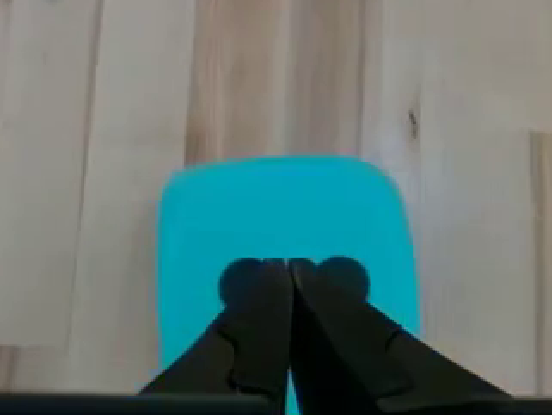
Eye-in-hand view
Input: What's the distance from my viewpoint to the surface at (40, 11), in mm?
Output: 252
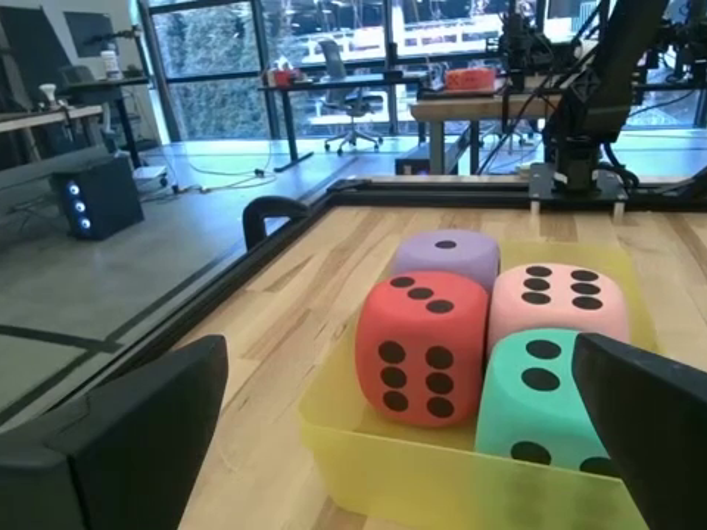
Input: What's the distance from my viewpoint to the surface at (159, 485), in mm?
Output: 79
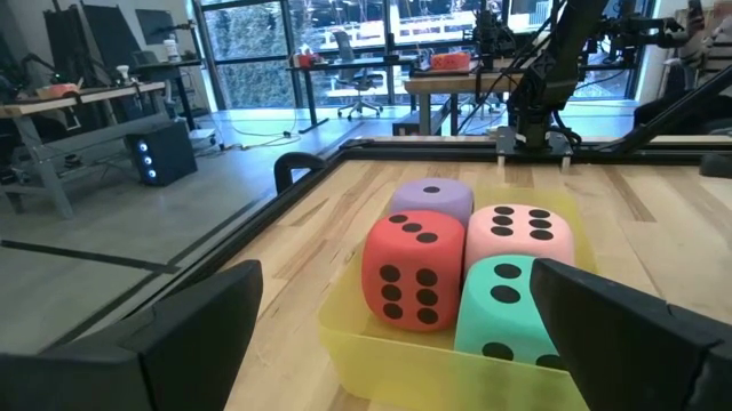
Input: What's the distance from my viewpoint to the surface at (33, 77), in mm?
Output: 3147
